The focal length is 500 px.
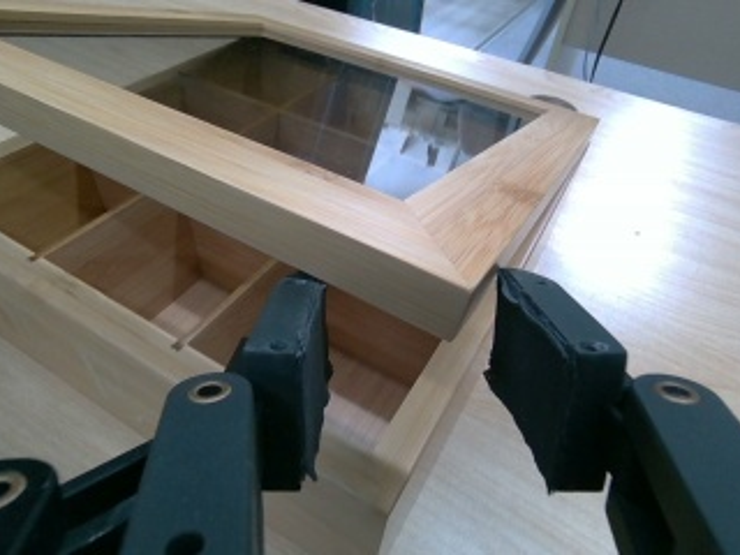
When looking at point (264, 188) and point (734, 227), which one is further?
point (734, 227)

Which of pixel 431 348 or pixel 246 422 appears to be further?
pixel 431 348

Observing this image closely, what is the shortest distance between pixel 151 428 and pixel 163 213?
0.300 feet

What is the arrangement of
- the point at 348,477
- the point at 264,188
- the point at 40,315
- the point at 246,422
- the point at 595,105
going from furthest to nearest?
the point at 595,105
the point at 40,315
the point at 348,477
the point at 264,188
the point at 246,422

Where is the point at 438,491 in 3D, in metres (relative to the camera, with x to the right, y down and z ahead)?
(0.028, 0.087, 0.205)

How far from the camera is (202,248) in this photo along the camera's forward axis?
0.251 m

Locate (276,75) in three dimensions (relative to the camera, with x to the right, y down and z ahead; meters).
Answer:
(-0.058, -0.126, 0.312)

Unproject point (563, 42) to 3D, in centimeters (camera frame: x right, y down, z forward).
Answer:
(59.9, -72.8, 154.8)

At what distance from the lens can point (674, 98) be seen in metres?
2.077

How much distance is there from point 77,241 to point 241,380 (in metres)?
0.155

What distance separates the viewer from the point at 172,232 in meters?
0.232

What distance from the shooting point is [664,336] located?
0.274 metres

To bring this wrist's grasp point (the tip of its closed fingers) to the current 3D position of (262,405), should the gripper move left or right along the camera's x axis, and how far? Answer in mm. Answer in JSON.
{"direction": "left", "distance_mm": 25}

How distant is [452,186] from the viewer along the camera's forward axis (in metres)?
0.133

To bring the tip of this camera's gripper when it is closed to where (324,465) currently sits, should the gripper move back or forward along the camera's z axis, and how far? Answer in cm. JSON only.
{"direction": "forward", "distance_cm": 2.0}

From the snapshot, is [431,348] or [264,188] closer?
[264,188]

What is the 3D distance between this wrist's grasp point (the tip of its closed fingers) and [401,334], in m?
0.102

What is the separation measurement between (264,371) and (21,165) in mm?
223

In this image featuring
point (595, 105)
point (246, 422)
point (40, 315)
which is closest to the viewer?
point (246, 422)

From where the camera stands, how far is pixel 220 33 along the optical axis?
303mm

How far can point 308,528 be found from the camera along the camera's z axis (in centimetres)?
16.4

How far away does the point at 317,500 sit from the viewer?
0.145 meters

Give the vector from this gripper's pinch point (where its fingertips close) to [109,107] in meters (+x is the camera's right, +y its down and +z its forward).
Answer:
(-0.070, -0.046, 0.005)

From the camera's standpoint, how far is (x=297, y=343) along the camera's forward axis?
0.073 metres

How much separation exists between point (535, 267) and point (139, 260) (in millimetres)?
219

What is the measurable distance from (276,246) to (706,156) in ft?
1.497
